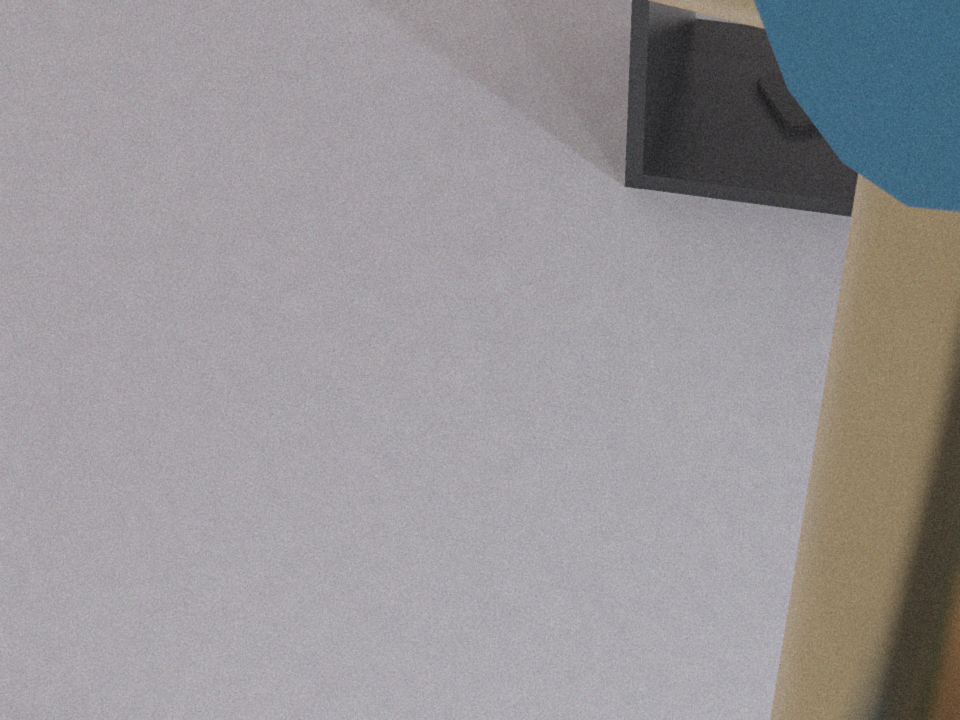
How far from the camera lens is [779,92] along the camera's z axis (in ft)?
9.702

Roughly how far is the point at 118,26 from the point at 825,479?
7.297 feet

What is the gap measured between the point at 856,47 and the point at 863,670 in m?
0.183

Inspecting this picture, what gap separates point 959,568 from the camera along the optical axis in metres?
0.879

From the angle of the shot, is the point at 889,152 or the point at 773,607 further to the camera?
the point at 773,607

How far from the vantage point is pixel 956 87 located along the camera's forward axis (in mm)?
772

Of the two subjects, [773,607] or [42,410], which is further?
[42,410]

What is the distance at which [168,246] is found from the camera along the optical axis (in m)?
2.821

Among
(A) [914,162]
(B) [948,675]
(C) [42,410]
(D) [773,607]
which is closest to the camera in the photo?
(A) [914,162]

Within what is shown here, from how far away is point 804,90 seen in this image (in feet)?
2.671

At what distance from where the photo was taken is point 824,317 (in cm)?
275.7

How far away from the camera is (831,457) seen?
2.913ft

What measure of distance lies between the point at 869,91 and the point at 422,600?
172.4 cm

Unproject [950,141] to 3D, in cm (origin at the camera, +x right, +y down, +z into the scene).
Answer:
(9.7, -4.5, 78.0)

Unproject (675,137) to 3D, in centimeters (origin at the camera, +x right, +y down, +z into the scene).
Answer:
(15.1, -17.2, 292.0)

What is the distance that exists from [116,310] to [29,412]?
132 millimetres

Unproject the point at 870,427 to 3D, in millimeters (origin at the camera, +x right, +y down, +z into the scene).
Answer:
(90, 16, 867)

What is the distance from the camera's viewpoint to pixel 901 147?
79.4 cm

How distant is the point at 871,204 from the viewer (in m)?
0.839

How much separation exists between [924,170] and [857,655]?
0.529 ft

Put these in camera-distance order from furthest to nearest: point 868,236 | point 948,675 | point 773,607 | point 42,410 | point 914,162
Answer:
point 42,410
point 773,607
point 948,675
point 868,236
point 914,162

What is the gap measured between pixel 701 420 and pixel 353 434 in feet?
0.805

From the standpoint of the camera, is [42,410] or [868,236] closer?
[868,236]
